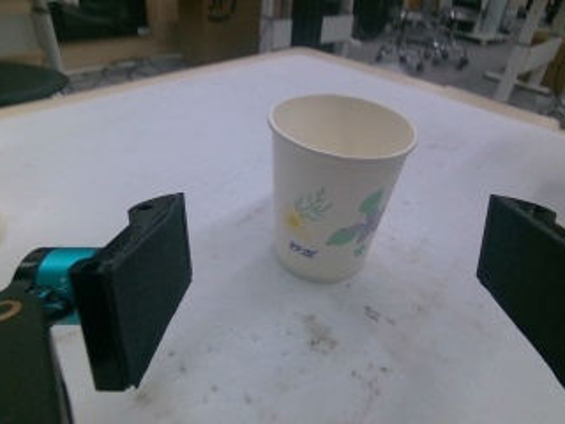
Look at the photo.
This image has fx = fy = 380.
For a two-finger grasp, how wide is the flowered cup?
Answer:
about 5.5 cm
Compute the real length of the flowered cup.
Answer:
about 9.7 cm
